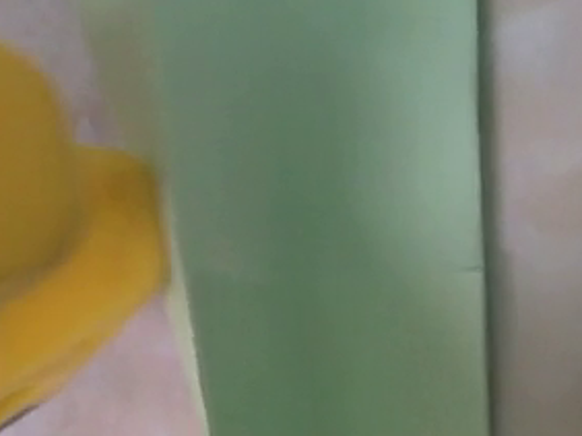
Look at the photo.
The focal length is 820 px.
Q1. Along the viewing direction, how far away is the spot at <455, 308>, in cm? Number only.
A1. 8.7

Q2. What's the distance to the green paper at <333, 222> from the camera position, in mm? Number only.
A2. 96

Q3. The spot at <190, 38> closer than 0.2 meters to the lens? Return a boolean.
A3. True

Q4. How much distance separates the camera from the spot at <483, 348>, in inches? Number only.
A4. 3.4

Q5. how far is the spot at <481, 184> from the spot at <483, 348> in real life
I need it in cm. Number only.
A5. 1.8

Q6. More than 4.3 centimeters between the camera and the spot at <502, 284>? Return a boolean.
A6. True

